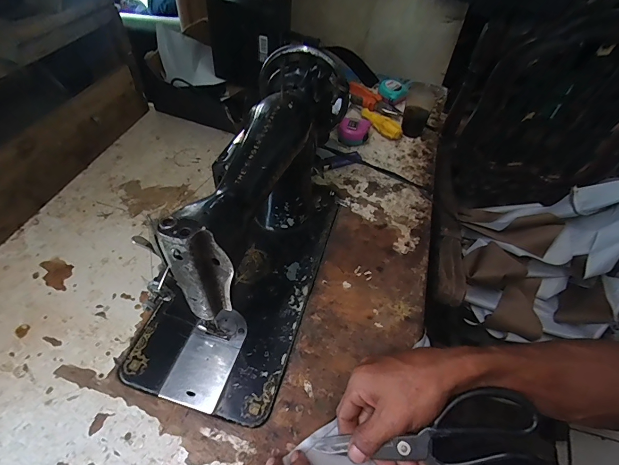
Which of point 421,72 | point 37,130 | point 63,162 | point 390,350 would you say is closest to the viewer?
point 390,350

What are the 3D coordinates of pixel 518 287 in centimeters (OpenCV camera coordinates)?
(55.0, 14.4, 88.3)

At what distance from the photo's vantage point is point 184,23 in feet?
2.825

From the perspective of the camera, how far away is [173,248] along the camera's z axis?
0.269 meters

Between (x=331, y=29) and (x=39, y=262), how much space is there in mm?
799

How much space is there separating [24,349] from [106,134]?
0.512m

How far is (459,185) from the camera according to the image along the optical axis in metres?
1.026

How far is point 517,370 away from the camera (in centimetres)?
30.5

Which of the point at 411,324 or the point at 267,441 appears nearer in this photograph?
the point at 267,441

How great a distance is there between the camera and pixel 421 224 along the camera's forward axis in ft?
1.751

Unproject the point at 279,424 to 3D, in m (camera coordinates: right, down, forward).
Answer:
(-0.031, 0.200, 0.349)

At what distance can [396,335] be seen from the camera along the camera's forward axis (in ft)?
1.363

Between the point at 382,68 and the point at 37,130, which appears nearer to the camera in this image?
the point at 37,130

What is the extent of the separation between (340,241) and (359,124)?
0.251 meters

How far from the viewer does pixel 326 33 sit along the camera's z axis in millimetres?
860

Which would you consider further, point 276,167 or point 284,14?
point 284,14

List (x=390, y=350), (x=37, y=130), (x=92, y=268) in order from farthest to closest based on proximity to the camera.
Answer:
(x=37, y=130)
(x=92, y=268)
(x=390, y=350)

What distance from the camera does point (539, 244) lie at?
33.70 inches

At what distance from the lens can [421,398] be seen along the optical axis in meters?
0.288

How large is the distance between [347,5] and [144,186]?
646 mm

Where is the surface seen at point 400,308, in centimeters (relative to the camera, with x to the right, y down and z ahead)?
(11.9, 9.9, 43.9)

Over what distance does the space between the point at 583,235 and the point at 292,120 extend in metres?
0.824

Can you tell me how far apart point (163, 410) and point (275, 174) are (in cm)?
27.5
